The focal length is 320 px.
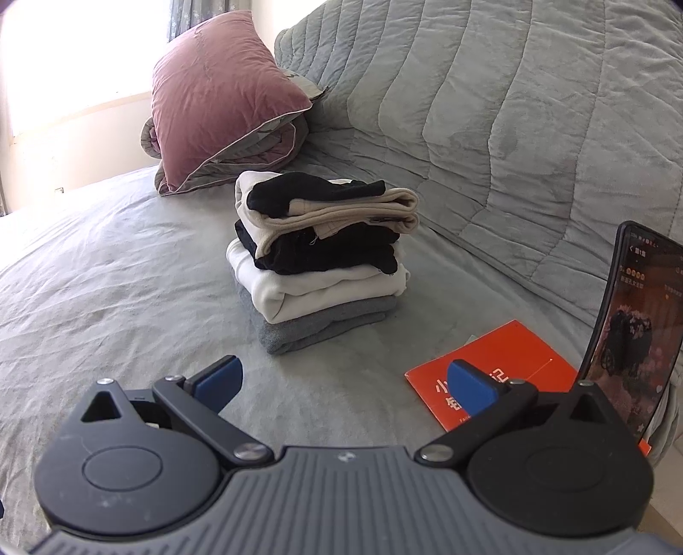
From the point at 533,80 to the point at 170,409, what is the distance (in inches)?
22.24

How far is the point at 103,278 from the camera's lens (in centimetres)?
35.6

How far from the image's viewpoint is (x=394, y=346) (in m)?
0.273

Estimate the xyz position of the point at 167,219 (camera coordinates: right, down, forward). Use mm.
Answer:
(-344, -125, 544)

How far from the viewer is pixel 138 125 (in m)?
1.784

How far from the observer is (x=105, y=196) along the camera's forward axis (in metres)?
0.777

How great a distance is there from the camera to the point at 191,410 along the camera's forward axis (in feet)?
0.229

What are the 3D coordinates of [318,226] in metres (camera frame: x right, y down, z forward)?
(-0.022, -0.047, 0.261)

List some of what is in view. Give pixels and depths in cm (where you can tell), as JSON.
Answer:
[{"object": "orange booklet", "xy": [512, 359], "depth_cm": 27.8}, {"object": "propped phone", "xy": [636, 316]}]

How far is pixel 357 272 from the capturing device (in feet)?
0.940

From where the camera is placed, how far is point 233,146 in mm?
775

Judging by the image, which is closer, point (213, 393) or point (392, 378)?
point (213, 393)

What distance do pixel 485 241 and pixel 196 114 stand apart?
2.204 ft

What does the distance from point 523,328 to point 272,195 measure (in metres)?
0.297

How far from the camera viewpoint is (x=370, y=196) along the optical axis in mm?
270

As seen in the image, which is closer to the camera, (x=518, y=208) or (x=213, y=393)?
(x=213, y=393)

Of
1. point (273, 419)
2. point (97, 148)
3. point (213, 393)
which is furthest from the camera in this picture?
point (97, 148)

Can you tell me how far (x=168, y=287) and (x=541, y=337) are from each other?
1.452ft
